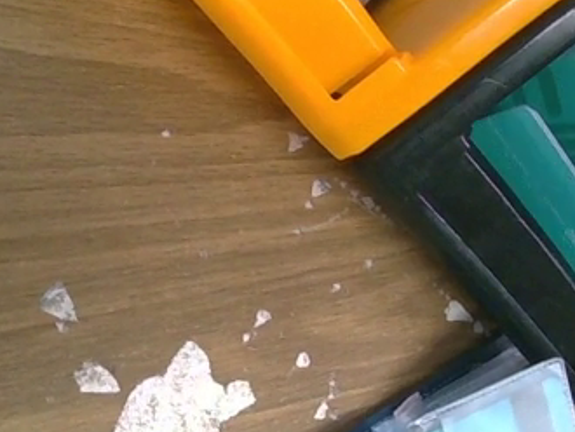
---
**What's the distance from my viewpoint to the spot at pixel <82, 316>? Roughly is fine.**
0.16 m

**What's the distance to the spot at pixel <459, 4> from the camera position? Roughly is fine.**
0.17 m

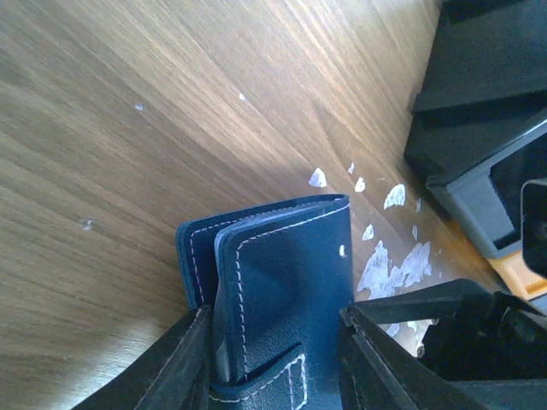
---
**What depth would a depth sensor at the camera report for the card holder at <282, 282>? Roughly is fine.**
0.10 m

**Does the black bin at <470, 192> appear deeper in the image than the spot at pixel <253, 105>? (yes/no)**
yes

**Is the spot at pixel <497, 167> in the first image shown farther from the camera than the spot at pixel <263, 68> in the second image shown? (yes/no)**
yes

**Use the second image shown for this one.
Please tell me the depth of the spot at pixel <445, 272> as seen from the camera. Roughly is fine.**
0.26 m

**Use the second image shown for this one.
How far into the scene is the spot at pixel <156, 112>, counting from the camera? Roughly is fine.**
0.10 m

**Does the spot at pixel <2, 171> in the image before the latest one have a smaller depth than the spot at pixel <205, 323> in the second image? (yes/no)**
no

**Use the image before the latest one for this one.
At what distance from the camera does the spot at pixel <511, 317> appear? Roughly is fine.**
0.20 m

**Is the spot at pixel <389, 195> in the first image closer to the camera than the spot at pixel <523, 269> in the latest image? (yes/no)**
yes

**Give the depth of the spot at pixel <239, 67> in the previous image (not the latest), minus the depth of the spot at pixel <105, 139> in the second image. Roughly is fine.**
0.10 m

